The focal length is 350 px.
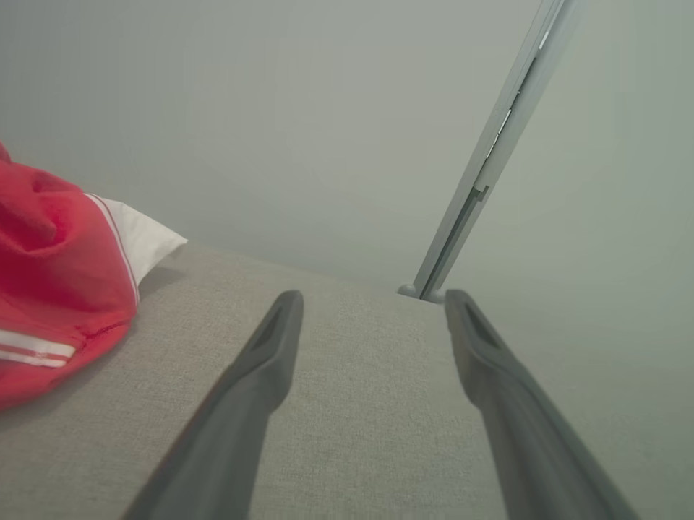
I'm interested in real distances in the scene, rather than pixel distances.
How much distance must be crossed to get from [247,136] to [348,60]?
0.229 meters

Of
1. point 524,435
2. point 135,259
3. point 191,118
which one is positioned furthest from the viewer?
point 191,118

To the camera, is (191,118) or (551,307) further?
(551,307)

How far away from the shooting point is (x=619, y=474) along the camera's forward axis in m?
0.280

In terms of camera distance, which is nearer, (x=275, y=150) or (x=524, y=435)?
(x=524, y=435)

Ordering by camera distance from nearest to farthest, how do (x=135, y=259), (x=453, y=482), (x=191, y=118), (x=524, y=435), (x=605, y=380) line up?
1. (x=524, y=435)
2. (x=453, y=482)
3. (x=135, y=259)
4. (x=605, y=380)
5. (x=191, y=118)

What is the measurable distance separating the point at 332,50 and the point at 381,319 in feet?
1.580

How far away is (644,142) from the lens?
2.149 feet

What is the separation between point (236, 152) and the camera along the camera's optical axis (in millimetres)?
703

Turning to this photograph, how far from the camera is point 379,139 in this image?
2.230 feet

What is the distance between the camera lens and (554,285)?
803 mm

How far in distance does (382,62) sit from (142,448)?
0.641 metres

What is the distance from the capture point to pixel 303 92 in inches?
25.62

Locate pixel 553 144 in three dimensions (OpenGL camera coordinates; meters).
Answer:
(0.407, 0.230, -0.671)

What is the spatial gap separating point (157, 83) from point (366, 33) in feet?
1.232

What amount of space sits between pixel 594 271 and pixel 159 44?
3.247 ft

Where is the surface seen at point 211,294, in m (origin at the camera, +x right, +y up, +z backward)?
(-0.133, -0.034, -0.361)

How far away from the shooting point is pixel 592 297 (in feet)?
2.655

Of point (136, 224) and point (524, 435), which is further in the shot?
point (136, 224)

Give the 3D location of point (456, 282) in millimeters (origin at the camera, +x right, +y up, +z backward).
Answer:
(258, -54, -816)

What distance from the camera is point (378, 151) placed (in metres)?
0.689

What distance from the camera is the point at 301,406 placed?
26.4 cm

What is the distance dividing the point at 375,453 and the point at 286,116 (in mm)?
598
